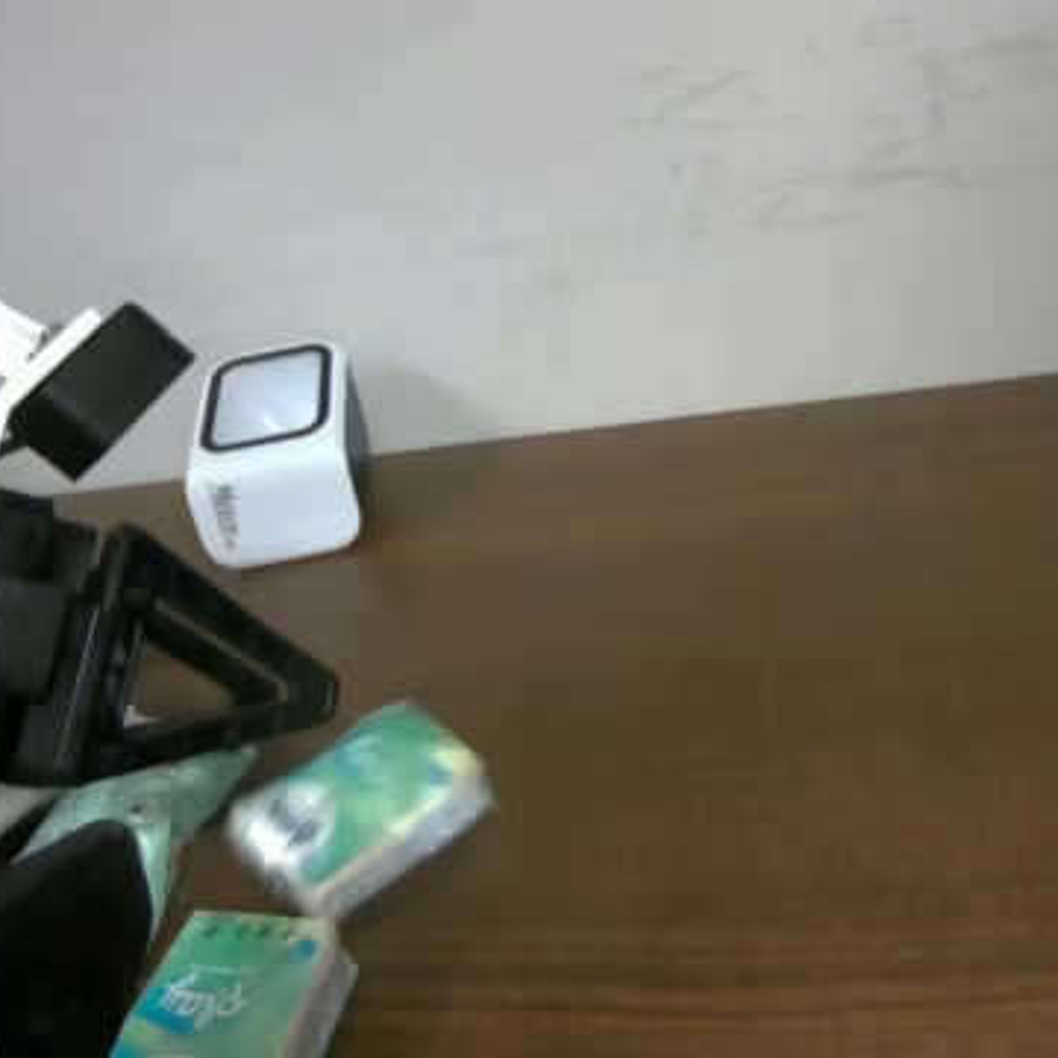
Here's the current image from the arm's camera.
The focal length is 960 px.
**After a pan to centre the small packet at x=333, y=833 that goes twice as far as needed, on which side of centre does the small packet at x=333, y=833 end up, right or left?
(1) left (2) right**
2

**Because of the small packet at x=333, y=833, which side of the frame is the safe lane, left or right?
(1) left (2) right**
2

